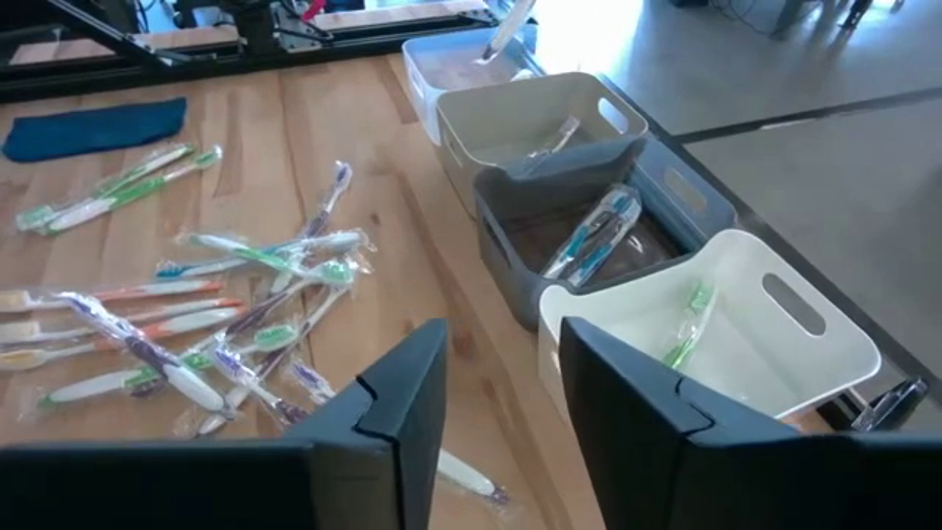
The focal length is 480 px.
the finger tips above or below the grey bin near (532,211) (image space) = Below
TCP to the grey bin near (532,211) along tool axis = 38 centimeters
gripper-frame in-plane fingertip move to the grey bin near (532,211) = Right by 5 centimeters; down by 7 centimeters
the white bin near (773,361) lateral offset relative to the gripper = Right by 23 centimeters
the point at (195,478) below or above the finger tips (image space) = Below
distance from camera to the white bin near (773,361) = 38 centimeters
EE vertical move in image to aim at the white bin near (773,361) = Down
